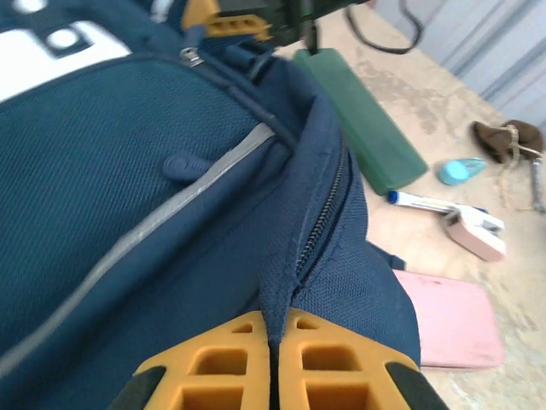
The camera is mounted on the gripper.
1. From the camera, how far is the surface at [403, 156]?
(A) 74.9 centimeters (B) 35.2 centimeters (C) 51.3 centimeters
B
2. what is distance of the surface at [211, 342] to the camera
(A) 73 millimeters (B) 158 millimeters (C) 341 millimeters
A
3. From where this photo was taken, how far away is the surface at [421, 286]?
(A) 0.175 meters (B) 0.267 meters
B
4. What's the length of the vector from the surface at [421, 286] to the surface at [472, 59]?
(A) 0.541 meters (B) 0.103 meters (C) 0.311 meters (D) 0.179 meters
A
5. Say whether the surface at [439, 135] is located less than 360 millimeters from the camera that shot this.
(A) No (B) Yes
A
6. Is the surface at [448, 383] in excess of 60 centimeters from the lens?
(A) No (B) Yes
A
